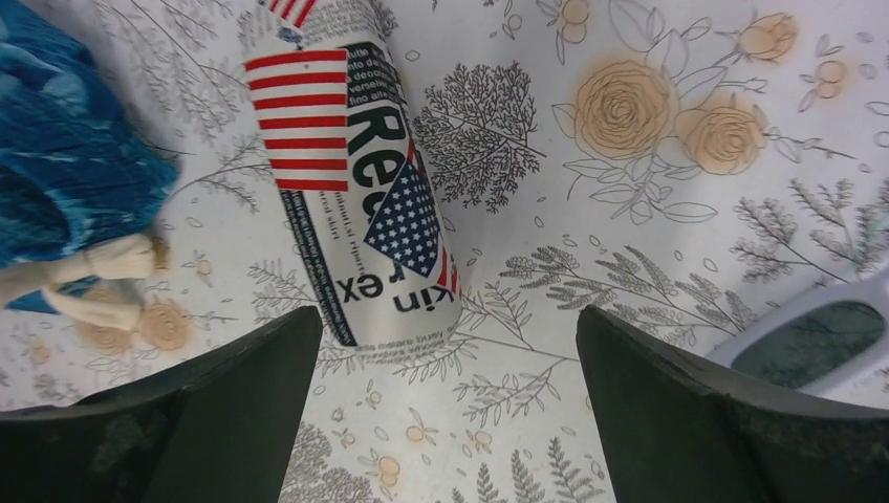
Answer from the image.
Input: How much farther forward along the approach axis is the flag-print can at column 356, row 178 than the fingertips?
Output: 48 millimetres
Input: left/right distance from the fingertips to the flag-print can at column 356, row 178
Output: left 33 millimetres
